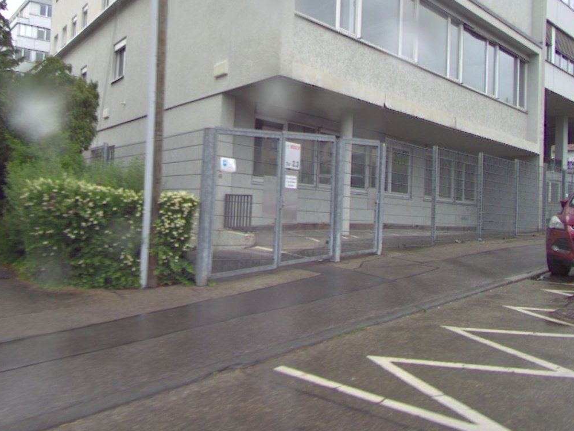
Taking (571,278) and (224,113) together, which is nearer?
(571,278)

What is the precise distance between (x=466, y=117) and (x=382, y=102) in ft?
15.1

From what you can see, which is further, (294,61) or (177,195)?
(294,61)

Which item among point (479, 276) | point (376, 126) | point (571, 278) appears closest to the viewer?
point (479, 276)

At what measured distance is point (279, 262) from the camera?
897cm

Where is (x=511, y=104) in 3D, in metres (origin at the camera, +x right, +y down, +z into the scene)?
(7.61, -3.75, 21.32)

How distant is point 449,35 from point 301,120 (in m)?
7.57

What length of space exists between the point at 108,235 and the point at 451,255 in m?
7.07

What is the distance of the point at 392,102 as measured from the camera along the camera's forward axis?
46.8 ft

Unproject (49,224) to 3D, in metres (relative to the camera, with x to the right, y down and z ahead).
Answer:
(-3.23, 0.15, 7.40)

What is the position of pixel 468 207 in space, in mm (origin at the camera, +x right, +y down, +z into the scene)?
(6777, -336, 23539)

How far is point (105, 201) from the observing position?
7.24 meters

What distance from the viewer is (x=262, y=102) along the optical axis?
13.8 metres

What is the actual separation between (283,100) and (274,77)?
242 cm

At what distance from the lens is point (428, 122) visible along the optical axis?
53.5ft

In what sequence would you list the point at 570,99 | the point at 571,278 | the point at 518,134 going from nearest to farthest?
the point at 571,278 < the point at 518,134 < the point at 570,99

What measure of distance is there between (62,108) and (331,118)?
24.4 feet

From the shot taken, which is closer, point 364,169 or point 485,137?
point 364,169

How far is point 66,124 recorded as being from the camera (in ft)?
37.2

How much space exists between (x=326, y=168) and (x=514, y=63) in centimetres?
1636

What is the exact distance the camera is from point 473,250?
12.5 metres

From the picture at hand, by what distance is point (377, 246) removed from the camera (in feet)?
37.1

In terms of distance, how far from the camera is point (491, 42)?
19911 mm
